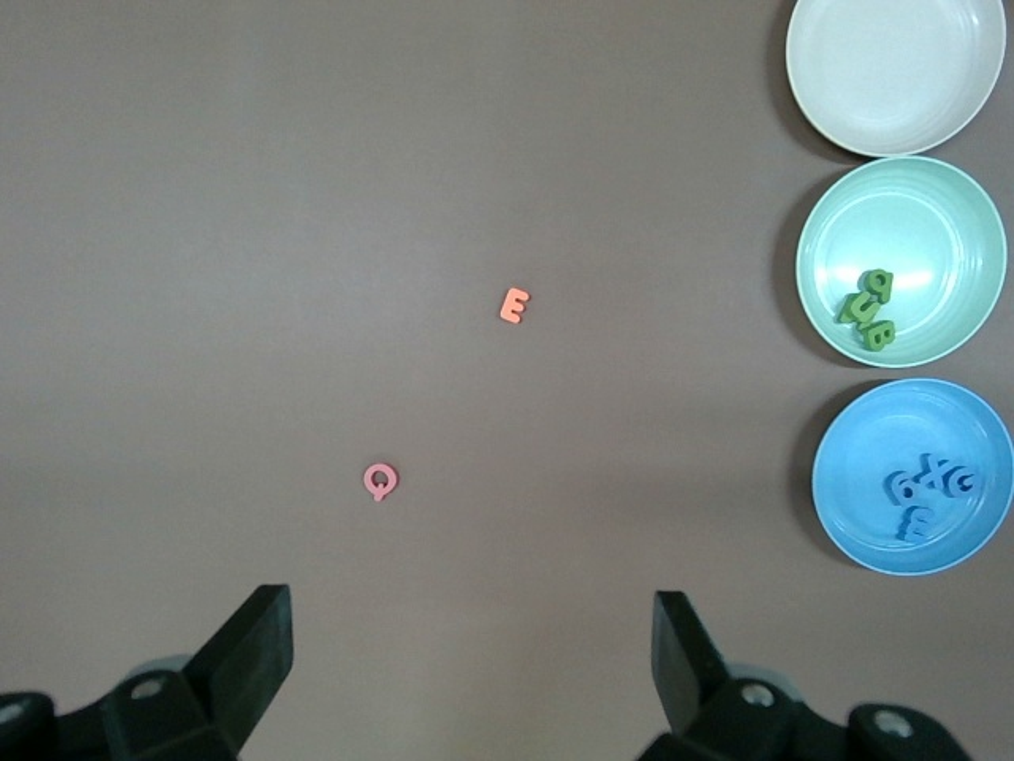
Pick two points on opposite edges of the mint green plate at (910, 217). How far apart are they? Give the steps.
Physical size ≈ 19.7 cm
Edge pixels: (901, 157), (901, 367)
Size in pixels = 367 − 157 = 210 px
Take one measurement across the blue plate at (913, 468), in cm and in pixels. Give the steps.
Physical size ≈ 19.5 cm
Edge pixels: (913, 379), (913, 574)
Size in pixels = 574 − 379 = 195 px
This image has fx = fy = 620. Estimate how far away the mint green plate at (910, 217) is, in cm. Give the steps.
Depth = focal length × physical size ÷ size in pixels = 620 × 19.7 ÷ 210 = 58.2 cm
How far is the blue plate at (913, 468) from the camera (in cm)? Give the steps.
Depth = focal length × physical size ÷ size in pixels = 620 × 19.5 ÷ 195 = 62.0 cm
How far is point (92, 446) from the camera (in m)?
0.632
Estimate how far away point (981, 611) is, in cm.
63.1
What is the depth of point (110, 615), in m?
0.650
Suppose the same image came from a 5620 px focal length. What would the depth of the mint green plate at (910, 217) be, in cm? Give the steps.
Depth = focal length × physical size ÷ size in pixels = 5620 × 19.7 ÷ 210 = 527.2 cm
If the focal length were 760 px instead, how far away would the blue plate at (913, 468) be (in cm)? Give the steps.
Depth = focal length × physical size ÷ size in pixels = 760 × 19.5 ÷ 195 = 76.0 cm
